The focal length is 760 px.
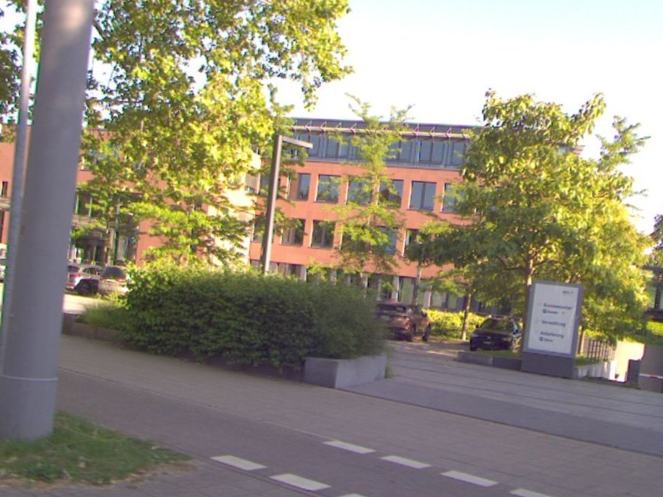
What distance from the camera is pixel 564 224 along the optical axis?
76.8ft

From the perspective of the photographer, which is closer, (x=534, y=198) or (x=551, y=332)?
(x=551, y=332)

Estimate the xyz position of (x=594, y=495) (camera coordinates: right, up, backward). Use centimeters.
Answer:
(232, -210, -632)

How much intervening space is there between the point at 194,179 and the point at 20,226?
42.1 ft

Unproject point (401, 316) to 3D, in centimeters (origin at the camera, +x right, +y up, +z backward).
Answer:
(307, -288, -3269)

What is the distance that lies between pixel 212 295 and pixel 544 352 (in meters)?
10.1

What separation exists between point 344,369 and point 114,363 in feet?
12.5

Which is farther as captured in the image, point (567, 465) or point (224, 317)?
point (224, 317)

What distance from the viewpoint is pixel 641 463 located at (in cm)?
803

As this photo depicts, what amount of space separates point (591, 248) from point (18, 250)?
15.5 m

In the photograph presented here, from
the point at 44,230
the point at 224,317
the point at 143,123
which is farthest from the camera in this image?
the point at 143,123

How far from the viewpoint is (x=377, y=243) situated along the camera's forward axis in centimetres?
4118

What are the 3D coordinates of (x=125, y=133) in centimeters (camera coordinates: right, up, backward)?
(-433, 231, -1717)

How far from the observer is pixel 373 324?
13.5 m

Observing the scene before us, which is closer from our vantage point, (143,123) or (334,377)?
(334,377)

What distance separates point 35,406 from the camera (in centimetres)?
618

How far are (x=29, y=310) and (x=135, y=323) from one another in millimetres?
8610

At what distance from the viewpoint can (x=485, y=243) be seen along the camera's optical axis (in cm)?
2189

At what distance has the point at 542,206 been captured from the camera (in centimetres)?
2538

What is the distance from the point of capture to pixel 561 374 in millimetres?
19545

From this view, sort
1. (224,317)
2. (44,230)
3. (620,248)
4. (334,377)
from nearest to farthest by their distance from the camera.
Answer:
(44,230), (334,377), (224,317), (620,248)

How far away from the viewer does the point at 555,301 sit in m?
19.8

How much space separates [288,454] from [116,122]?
11.9 m
